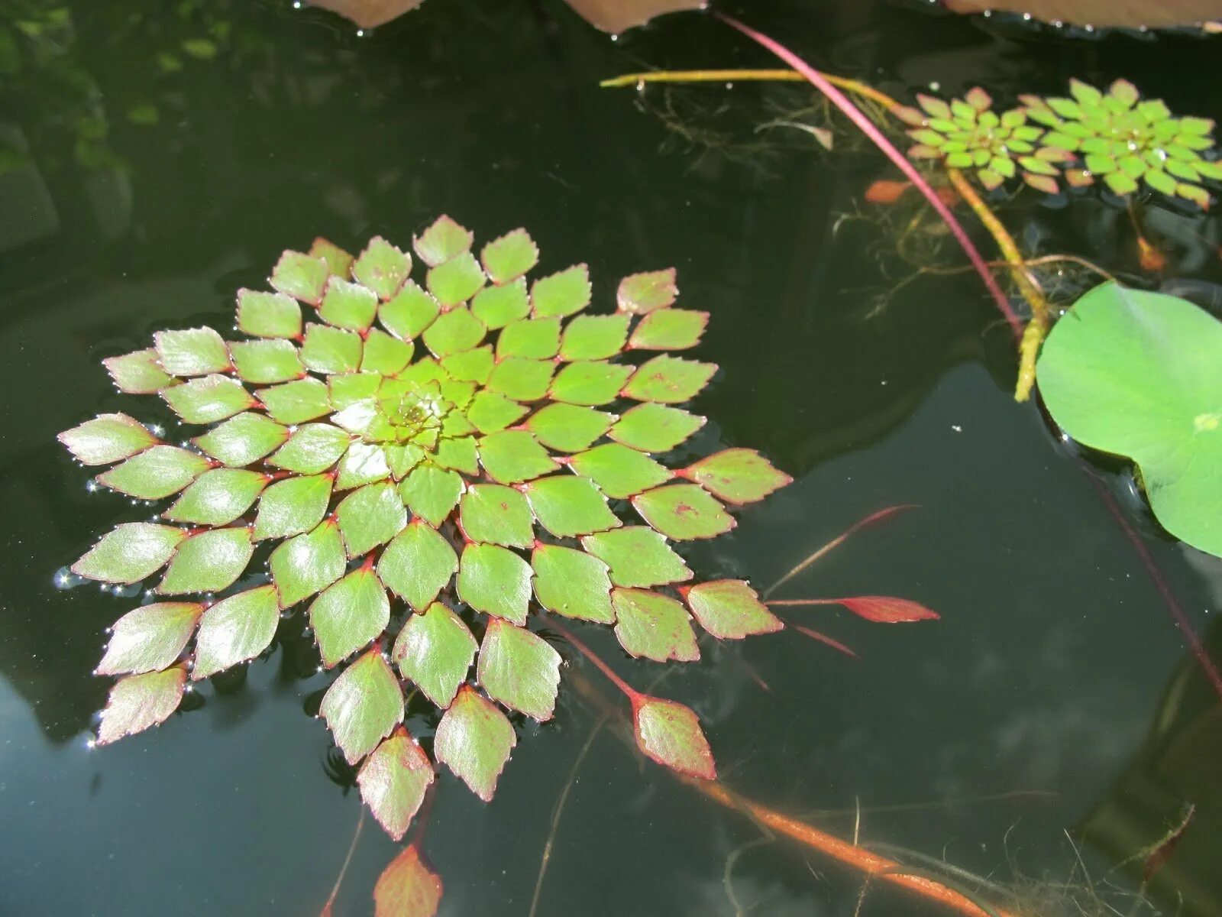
[INFO] the red plant stem at (892, 157) ↔ the green rosette of leaves at (421, 500) distance (millimeters): 163
[INFO] the surface at (1094, 343) ↔ the surface at (833, 83) distance (millimeters): 118
[INFO] the surface at (316, 358) ↔ the surface at (655, 25) distance (millimeters): 162
[INFO] depth reading for the green rosette of leaves at (421, 500) (millimeters): 256
[INFO] the surface at (833, 83) depth from viewpoint (millimeters): 358
[INFO] sensor-to-red plant stem at (892, 157) distance (millimeters): 339
